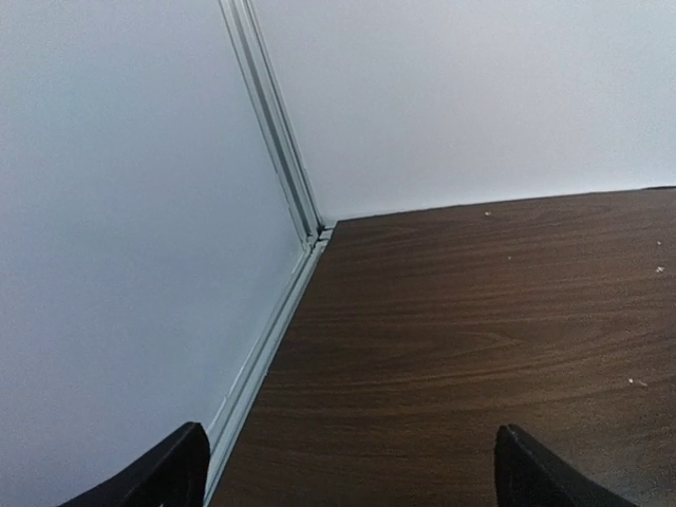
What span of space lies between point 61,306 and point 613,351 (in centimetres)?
36.7

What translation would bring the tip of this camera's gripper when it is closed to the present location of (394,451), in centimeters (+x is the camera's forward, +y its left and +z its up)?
(10.3, -2.8, -6.2)

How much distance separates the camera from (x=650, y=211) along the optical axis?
1.043 feet

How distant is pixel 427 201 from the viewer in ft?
1.59

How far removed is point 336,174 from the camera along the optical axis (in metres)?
0.49

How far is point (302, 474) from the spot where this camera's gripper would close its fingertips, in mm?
133

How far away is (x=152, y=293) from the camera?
0.804ft

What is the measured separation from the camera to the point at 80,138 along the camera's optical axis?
186 mm

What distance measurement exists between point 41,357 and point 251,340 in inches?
8.98

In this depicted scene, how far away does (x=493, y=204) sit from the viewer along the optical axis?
0.42 meters

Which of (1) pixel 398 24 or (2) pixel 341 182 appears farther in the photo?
(2) pixel 341 182

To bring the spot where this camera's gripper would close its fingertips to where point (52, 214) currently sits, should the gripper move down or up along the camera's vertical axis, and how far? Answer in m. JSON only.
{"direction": "up", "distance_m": 0.083}

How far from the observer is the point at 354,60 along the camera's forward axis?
1.315ft

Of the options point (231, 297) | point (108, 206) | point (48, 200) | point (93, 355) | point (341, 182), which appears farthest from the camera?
point (341, 182)

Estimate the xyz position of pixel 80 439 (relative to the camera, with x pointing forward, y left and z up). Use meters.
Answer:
(0.154, 0.160, -0.106)

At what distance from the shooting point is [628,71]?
1.023ft

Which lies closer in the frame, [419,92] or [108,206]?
[108,206]

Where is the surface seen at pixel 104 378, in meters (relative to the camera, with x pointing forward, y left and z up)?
(0.187, 0.159, -0.075)

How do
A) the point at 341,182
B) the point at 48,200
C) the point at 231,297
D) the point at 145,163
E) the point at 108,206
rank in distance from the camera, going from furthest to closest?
the point at 341,182 > the point at 231,297 > the point at 145,163 > the point at 108,206 > the point at 48,200

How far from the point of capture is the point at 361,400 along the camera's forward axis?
0.774 feet

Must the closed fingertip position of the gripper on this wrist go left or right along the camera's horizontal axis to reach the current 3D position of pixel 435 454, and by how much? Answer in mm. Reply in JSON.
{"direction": "right", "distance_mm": 52}

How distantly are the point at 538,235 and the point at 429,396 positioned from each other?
226 mm

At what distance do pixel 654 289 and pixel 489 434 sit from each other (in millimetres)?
201

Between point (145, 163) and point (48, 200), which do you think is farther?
point (145, 163)

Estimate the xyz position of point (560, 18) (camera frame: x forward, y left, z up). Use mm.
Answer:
(308, -260, 298)

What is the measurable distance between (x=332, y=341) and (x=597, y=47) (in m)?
0.47

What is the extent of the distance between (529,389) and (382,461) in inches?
4.17
